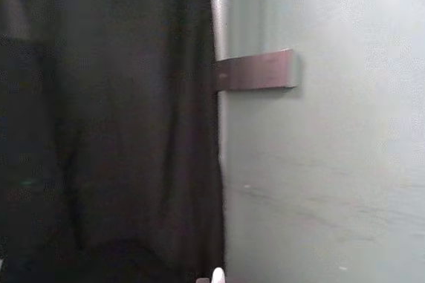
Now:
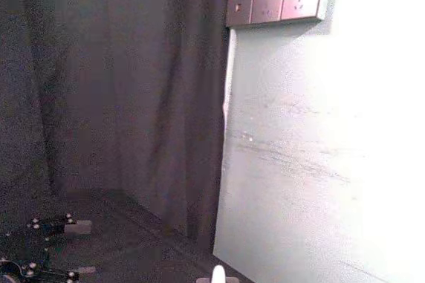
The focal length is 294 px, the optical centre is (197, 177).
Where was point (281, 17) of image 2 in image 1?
[260, 86]
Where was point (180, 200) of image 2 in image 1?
[191, 241]
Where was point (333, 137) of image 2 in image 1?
[316, 186]
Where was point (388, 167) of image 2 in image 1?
[364, 214]
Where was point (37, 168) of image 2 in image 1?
[64, 229]
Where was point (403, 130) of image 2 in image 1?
[372, 182]
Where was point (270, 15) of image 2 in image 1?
[250, 84]
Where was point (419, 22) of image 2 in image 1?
[371, 93]
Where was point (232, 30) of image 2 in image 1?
[221, 92]
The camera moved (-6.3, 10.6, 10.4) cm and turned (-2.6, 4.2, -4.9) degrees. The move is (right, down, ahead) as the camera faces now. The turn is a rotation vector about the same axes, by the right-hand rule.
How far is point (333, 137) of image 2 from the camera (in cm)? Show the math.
Match in image 1: (316, 186)
Lens distortion: small
Corrected for the turn = (316, 186) rotated by (2.6, -4.2, 4.9) degrees = (291, 182)
Shift in y = 182 - 137 = 45 px
Pixels from centre = 182 - 177 = 5 px
Depth = (focal length * move down - pixels from centre * move ahead) / shift = (294 * 10.6 - 5 * 10.4) / 45 = (3116.4 - 52) / 45 = 3064.4 / 45 = 68.1 cm
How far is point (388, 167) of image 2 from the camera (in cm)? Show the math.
Match in image 1: (364, 214)
Lens distortion: small
Corrected for the turn = (364, 214) rotated by (2.6, -4.2, 4.9) degrees = (333, 212)
Shift in x = 333 - 388 = -55 px
Pixels from centre = 333 - 197 = 136 px
Depth = (focal length * move right - pixels from centre * move ahead) / shift = (294 * (-6.3) - 136 * 10.4) / (-55) = (-1852.2 - 1414.4) / (-55) = -3266.6 / (-55) = 59.4 cm
